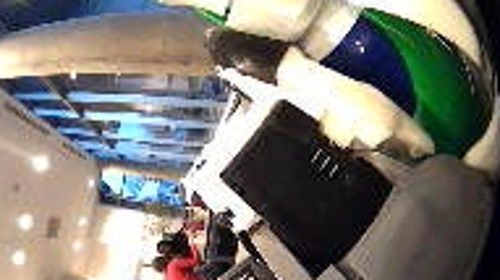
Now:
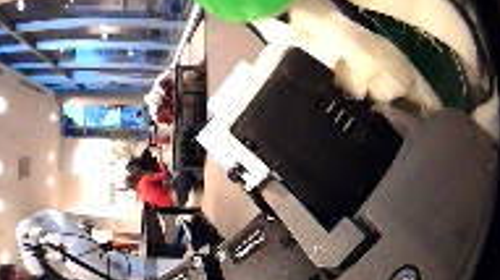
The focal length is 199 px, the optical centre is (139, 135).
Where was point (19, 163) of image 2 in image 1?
[49, 222]
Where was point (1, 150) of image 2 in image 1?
[33, 205]
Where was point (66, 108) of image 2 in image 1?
[105, 175]
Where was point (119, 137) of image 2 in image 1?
[153, 211]
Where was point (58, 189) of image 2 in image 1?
[84, 255]
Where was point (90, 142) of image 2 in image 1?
[124, 213]
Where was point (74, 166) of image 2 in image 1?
[104, 234]
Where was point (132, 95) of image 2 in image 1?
[170, 170]
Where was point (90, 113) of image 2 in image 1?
[127, 183]
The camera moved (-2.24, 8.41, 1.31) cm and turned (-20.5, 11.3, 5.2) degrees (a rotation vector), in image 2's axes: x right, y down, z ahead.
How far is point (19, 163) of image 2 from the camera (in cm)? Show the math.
Same point in image 1: (49, 222)
Lens distortion: too large to triangulate
Estimated depth ≈ 456.0 cm
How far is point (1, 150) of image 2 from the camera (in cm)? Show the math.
Same point in image 1: (33, 205)
Lens distortion: too large to triangulate
Estimated depth ≈ 392.5 cm
